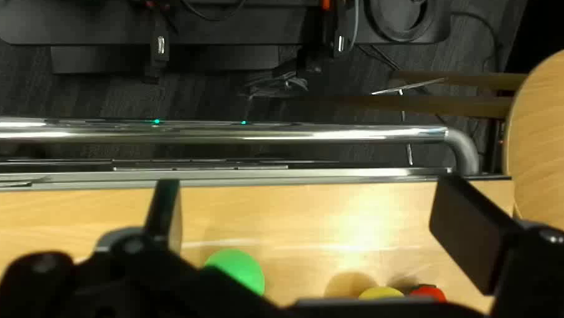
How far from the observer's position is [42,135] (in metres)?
0.45

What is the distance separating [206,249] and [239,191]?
2.85 inches

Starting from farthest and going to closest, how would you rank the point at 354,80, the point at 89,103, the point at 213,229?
the point at 354,80
the point at 89,103
the point at 213,229

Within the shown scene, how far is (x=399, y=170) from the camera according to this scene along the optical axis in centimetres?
58.8

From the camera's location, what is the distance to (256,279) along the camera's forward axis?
0.45 meters

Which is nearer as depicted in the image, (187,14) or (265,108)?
(187,14)

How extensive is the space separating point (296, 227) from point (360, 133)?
150mm

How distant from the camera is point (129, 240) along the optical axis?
0.355 feet

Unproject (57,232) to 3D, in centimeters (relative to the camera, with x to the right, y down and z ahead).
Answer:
(-21.3, 7.0, 41.5)

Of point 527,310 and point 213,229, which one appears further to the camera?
point 213,229

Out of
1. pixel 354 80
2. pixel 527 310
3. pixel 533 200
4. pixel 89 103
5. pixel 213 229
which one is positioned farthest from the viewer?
pixel 354 80

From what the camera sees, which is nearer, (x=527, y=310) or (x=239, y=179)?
(x=527, y=310)

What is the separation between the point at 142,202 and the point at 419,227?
1.110 ft

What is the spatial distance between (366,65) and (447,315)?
1500 mm

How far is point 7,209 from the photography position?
401 millimetres

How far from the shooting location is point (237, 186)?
49.8 cm

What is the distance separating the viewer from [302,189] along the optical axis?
525mm

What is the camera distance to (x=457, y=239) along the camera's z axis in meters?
0.15

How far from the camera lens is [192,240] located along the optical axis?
485 mm

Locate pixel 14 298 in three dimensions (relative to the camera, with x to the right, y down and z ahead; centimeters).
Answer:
(-5.4, 2.8, 8.6)

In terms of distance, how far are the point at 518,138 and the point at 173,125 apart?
46.4 centimetres

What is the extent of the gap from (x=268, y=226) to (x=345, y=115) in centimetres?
100.3

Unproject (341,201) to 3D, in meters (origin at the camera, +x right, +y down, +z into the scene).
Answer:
(0.069, 0.050, 0.542)
